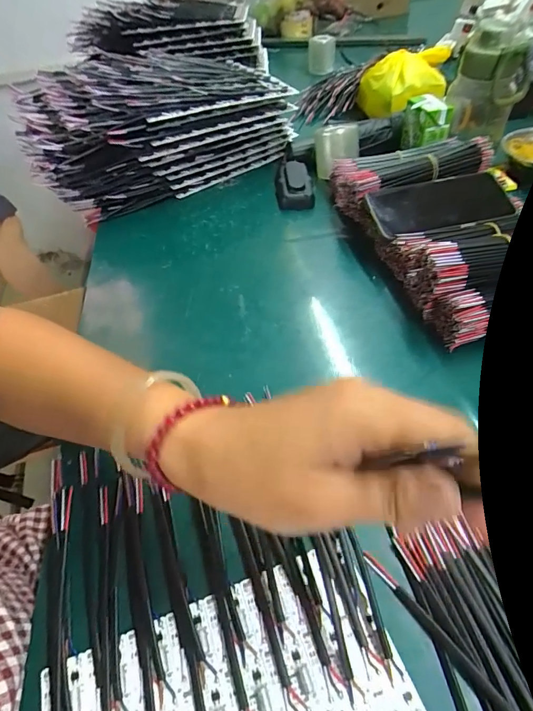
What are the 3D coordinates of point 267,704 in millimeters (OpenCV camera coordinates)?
(0, 200, 230)

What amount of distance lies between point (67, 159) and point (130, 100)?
0.116 meters

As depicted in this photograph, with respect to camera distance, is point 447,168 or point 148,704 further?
point 447,168

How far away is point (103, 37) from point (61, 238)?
0.994 meters

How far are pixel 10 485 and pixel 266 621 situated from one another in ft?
2.548

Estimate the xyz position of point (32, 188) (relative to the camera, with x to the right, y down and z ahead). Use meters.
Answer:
(-0.870, -0.621, 1.494)

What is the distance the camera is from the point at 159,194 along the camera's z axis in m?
0.606

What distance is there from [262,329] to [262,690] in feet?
0.961

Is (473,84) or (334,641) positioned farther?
(473,84)

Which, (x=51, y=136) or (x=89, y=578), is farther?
(x=51, y=136)

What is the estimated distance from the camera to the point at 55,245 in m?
1.681

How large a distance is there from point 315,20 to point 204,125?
0.671 m

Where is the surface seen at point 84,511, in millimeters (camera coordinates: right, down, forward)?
(-140, 120, 308)

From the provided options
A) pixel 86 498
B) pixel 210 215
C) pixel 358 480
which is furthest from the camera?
pixel 210 215

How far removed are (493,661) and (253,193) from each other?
60.0 centimetres

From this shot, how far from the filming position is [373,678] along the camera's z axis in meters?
0.234

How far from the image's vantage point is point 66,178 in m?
0.555

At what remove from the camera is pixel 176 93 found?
0.547 metres

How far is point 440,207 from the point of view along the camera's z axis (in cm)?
45.5

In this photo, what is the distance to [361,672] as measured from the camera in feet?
0.775

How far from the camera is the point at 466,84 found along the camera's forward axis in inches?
21.06

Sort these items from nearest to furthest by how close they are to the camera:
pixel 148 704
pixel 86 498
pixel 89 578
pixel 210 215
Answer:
pixel 148 704, pixel 89 578, pixel 86 498, pixel 210 215

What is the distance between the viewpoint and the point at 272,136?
2.094 ft
